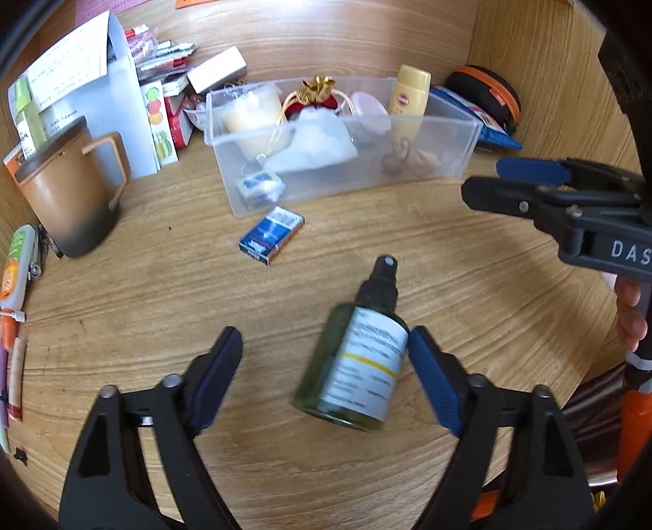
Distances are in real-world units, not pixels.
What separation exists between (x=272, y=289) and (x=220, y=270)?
41mm

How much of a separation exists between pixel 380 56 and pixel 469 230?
341 millimetres

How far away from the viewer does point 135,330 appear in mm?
126

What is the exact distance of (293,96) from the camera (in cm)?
20.2

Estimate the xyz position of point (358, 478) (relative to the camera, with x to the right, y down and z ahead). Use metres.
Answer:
(0.016, 0.105, 0.088)

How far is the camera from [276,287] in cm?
15.4

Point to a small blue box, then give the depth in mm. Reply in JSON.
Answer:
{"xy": [272, 235], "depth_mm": 170}

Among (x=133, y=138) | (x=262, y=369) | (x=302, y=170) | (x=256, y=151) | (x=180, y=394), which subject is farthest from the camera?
(x=133, y=138)

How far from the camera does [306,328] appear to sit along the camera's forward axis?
13.9 centimetres

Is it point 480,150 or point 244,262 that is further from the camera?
point 480,150

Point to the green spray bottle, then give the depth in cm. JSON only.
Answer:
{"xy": [359, 359], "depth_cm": 9.0}

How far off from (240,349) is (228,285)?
0.201 ft

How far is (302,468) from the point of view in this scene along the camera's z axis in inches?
3.58

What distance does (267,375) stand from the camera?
0.120 meters

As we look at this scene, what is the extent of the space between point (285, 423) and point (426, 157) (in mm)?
237

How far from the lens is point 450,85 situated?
333 mm

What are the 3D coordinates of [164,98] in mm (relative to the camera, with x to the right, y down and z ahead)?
(-180, -184, 189)

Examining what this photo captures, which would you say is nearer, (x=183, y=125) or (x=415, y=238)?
(x=415, y=238)

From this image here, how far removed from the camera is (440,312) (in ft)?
0.486
